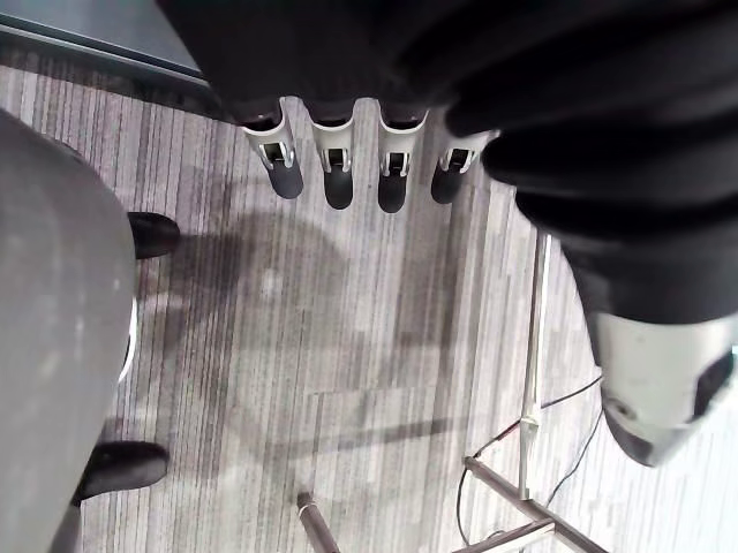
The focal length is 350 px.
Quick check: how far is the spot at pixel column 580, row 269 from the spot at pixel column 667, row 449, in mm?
about 75 millimetres
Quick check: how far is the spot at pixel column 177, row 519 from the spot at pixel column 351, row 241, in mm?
about 558 millimetres
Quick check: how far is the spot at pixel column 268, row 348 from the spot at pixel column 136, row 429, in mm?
about 224 millimetres
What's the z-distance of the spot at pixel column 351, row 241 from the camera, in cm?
about 68.6 centimetres
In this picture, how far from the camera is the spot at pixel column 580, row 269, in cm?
about 8.2 centimetres
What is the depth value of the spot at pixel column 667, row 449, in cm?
about 11.0 centimetres
